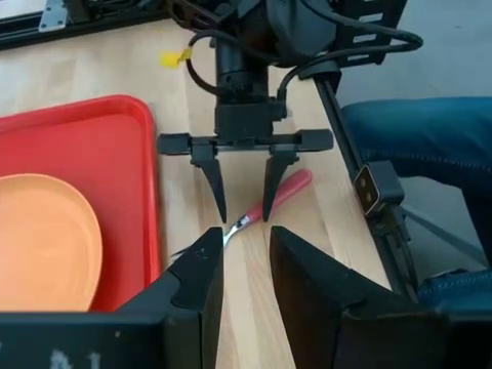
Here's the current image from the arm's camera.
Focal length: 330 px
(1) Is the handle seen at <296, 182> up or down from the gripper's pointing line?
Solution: down
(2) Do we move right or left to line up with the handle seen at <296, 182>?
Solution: right
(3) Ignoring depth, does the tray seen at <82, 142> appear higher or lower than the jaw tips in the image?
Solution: higher
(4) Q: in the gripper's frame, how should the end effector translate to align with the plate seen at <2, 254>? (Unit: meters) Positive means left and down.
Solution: [0.267, 0.154]
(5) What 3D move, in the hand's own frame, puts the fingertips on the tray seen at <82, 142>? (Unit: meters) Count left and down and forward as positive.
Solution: [0.202, 0.045, 0.368]
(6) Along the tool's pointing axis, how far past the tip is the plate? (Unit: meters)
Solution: 0.246
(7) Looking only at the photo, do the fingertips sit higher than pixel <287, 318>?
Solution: yes
